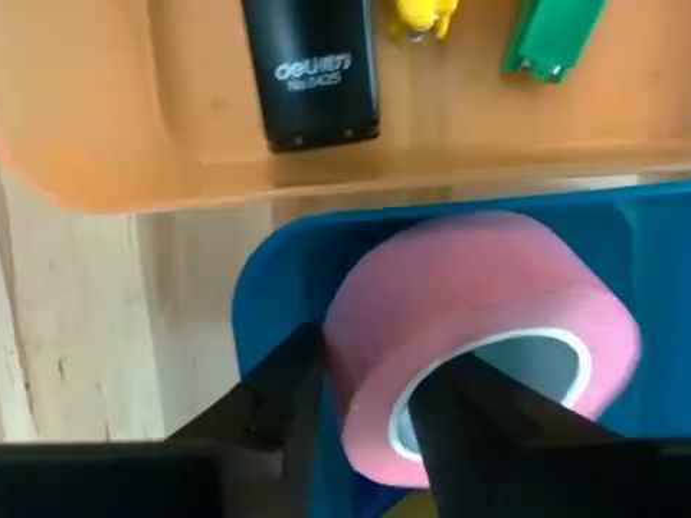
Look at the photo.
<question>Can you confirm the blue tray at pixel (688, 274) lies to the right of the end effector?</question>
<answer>Yes.</answer>
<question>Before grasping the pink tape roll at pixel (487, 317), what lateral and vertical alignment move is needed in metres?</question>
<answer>right by 0.018, up by 0.019</answer>
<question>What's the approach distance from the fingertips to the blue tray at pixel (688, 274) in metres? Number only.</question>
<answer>0.036</answer>
